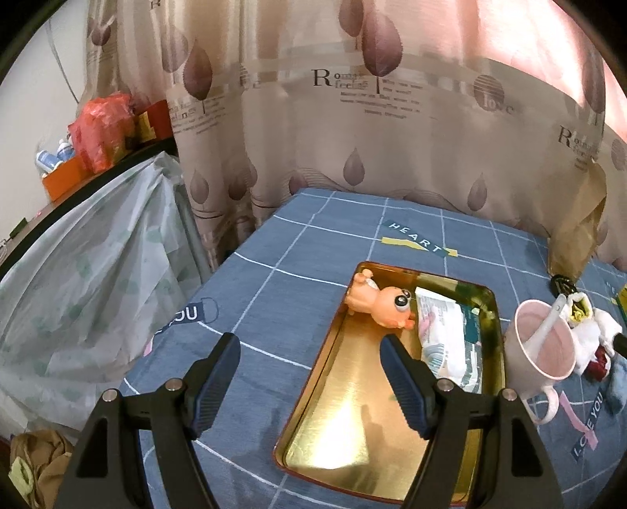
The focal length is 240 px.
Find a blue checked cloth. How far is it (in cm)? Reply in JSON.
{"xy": [306, 243], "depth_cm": 39.5}
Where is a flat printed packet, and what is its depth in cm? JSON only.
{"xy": [450, 336], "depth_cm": 19.8}
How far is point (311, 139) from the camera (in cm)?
48.9
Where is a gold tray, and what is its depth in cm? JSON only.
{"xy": [494, 313], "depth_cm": 20.4}
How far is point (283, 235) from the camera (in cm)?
41.1
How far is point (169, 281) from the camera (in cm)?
60.1
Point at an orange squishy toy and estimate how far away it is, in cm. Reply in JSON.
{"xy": [382, 307], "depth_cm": 23.4}
